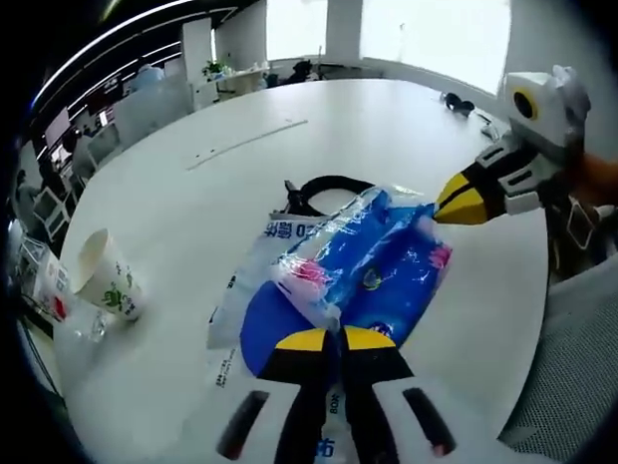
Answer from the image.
1. What distance is the white table at (x=388, y=123) from the camera at?
Seen from the camera, the white table at (x=388, y=123) lies at a depth of 458 mm.
2. Guess how far pixel (x=424, y=240) is from the lens.
Relative to the camera, pixel (x=424, y=240) sits at a depth of 161 mm.
3. What is the true 3D distance from the thin strip at (x=251, y=140) to the white table at (x=388, y=123)?
From the thin strip at (x=251, y=140) to the white table at (x=388, y=123) it is 334 mm.
4. How much distance separates the camera from pixel (x=232, y=76)?
Pixel (x=232, y=76) lies at roughly 2350 mm from the camera.
5. When you look at this picture and think about how far things are from the camera, which would you say is nearer, the thin strip at (x=251, y=140) or pixel (x=403, y=175)?
In the comparison between the thin strip at (x=251, y=140) and pixel (x=403, y=175), the closer to the camera is pixel (x=403, y=175).
6. Checking: how far is pixel (x=306, y=61) from my camera right now?
By my estimate, pixel (x=306, y=61) is 1869 mm from the camera.
7. Pixel (x=361, y=257) — depth?
In this image, the depth of pixel (x=361, y=257) is roughly 147 mm.
